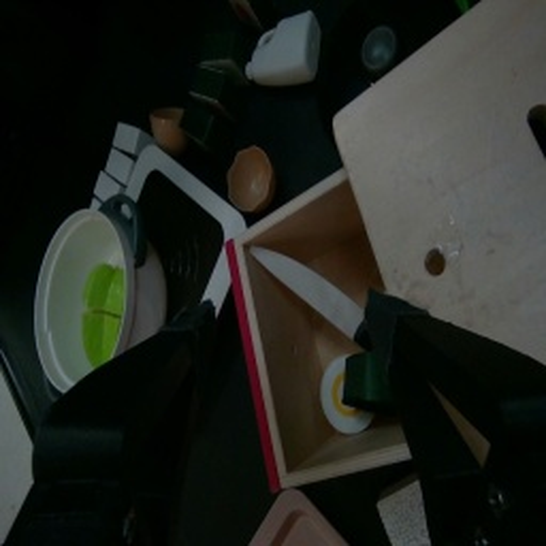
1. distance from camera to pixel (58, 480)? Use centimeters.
7.0cm
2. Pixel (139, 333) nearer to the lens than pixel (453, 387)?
no
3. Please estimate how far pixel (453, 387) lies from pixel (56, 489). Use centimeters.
9.5cm
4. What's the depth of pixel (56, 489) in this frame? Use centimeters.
6.9cm
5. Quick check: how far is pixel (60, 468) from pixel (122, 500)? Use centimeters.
1.4cm
